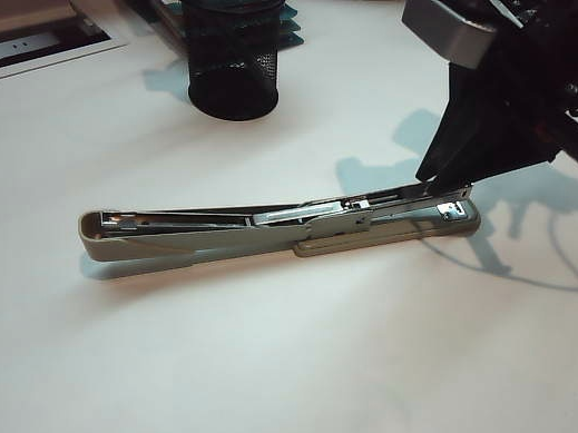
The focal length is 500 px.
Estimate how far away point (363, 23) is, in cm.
62.0
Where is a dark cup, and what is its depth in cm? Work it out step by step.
Location: (233, 33)
Edges: (188, 60), (276, 60)
Apparent size = 276 - 188 = 88 px
True size ≈ 7.8 cm
Distance = focal length × true size / apparent size = 500 × 7.8 / 88 = 44.3 cm
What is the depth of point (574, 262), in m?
0.411
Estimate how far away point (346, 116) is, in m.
0.495
